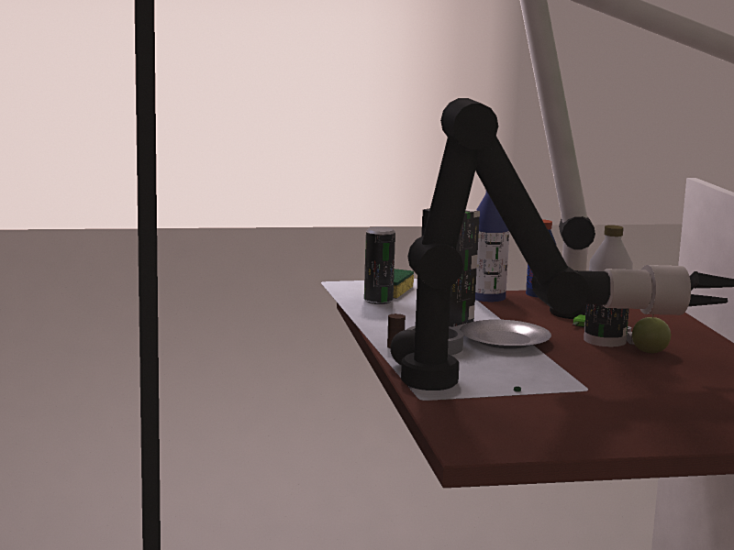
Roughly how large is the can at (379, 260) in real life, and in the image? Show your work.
True size ≈ 14.0 cm
Edge pixels: (378, 304), (380, 227)
Size in the image = √((380 - 378)² + (304 - 227)²) = 77 px
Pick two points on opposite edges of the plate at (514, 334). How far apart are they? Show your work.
True size ≈ 14.4 cm
Edge pixels: (463, 334), (550, 334)
Size in the image = 550 - 463 = 87 px
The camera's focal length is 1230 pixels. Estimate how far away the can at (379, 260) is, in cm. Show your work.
Distance from the camera = focal length · true size / size in the image = 1230 · 14.0 / 77 = 223.6 cm
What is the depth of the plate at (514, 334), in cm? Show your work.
Distance from the camera = focal length · true size / size in the image = 1230 · 14.4 / 87 = 203.6 cm
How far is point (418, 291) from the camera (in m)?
1.762
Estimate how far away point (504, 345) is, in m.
1.947
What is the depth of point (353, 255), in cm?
598.5
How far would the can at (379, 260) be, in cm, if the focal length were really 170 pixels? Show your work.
Distance from the camera = focal length · true size / size in the image = 170 · 14.0 / 77 = 30.9 cm
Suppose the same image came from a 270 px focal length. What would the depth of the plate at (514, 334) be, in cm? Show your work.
Distance from the camera = focal length · true size / size in the image = 270 · 14.4 / 87 = 44.7 cm
